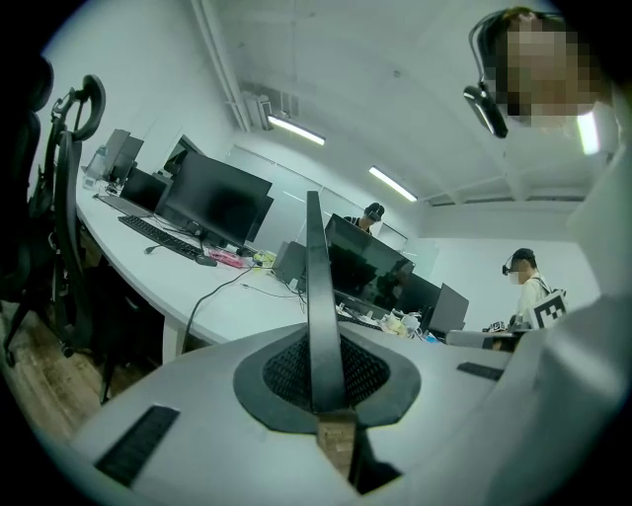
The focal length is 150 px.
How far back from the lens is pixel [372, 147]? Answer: 2.80 m.
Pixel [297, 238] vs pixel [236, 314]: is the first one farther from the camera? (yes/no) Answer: Yes.
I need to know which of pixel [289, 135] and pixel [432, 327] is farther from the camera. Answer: Pixel [289, 135].
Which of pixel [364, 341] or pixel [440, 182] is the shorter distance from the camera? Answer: Pixel [364, 341].
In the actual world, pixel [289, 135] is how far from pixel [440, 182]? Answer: 3.69 m.
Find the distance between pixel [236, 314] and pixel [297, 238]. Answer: 2.92 m.
